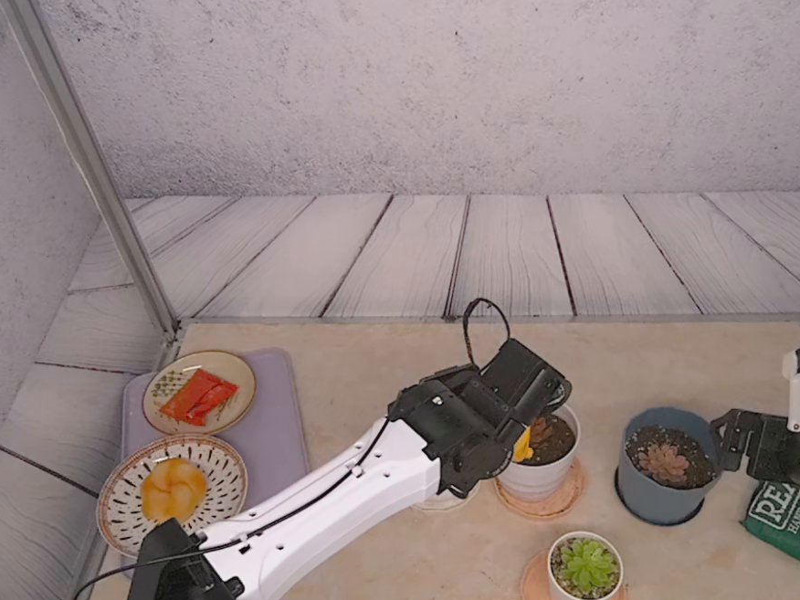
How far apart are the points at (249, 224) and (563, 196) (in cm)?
50.5
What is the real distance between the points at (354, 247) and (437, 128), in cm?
25.6
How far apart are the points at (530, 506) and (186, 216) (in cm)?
70.6
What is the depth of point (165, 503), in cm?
95.6
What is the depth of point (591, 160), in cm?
103.6
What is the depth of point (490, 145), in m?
1.01
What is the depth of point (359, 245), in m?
1.15
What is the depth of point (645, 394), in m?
1.13
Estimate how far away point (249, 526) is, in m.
0.47
